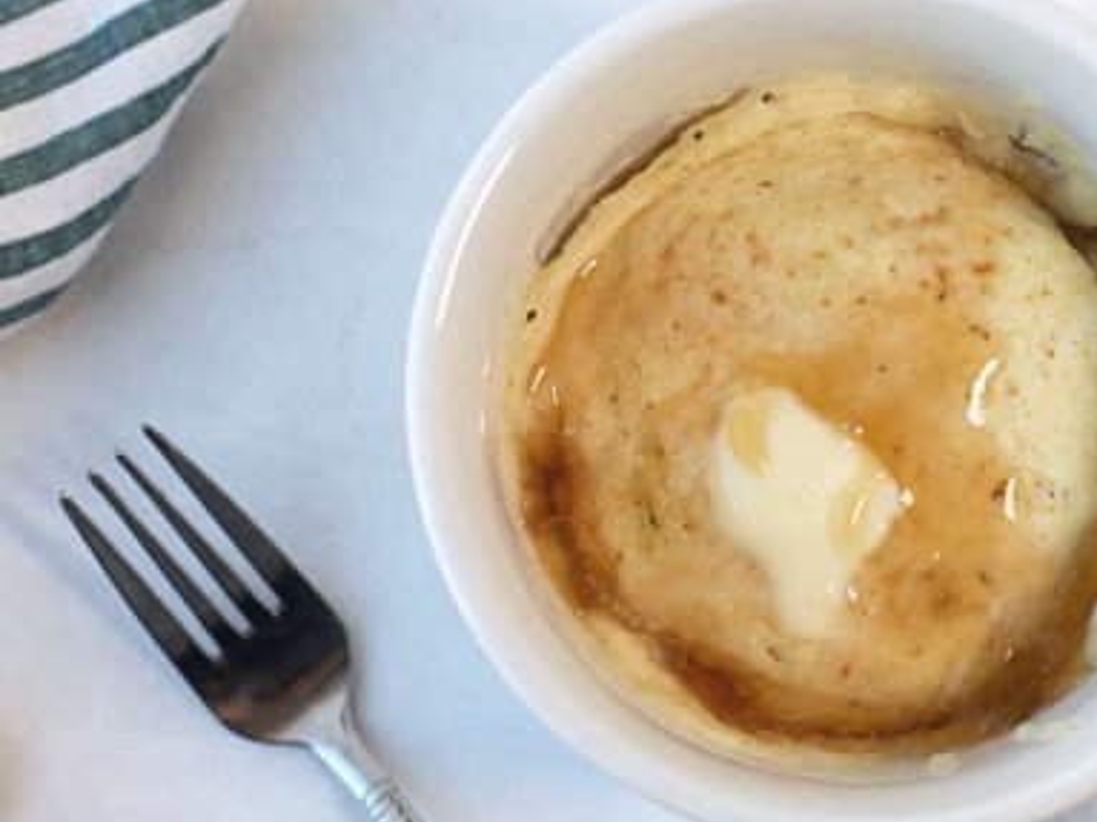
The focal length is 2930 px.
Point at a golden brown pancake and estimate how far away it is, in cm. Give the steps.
Position in the image: (892, 376)
Opposite edges: (674, 141), (1018, 720)
Size in the image = √((1018 − 674)² + (720 − 141)²) = 673 px
Physical size ≈ 8.7 cm
Distance = focal length × physical size / size in the image = 2930 × 8.7 / 673 = 37.9 cm
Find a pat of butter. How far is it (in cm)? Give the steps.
Position in the image: (800, 502)
Opposite edges: (754, 390), (834, 628)
Size in the image = √((834 − 754)² + (628 − 390)²) = 251 px
Physical size ≈ 3.2 cm
Distance = focal length × physical size / size in the image = 2930 × 3.2 / 251 = 37.4 cm
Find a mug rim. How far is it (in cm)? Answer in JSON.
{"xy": [794, 789], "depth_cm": 36.3}
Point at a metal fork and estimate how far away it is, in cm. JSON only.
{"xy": [319, 720], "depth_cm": 40.7}
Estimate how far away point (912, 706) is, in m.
0.382
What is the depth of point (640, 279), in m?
0.380
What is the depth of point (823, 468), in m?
0.374
